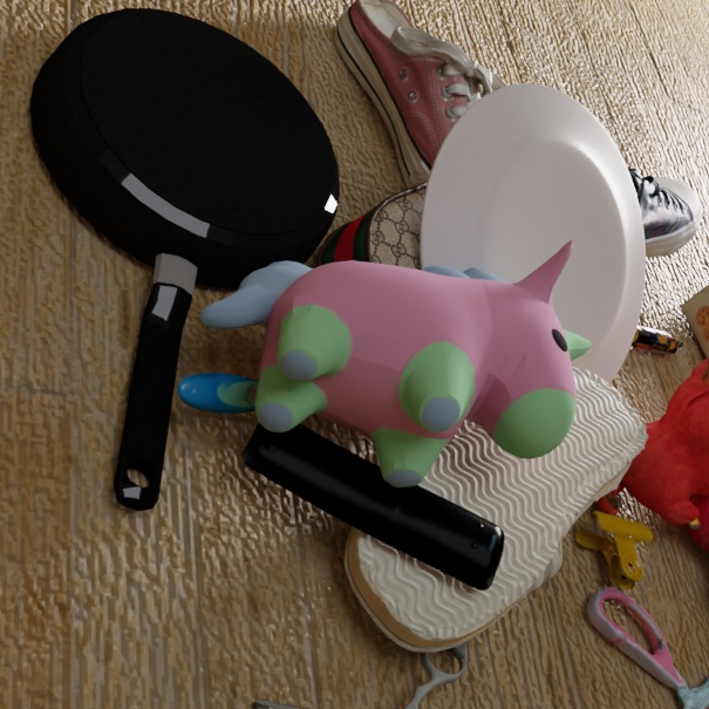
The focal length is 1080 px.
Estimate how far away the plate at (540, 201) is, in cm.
76.5
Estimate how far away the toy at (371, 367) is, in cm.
61.5
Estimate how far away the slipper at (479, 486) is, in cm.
66.9
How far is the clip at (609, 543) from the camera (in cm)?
72.7
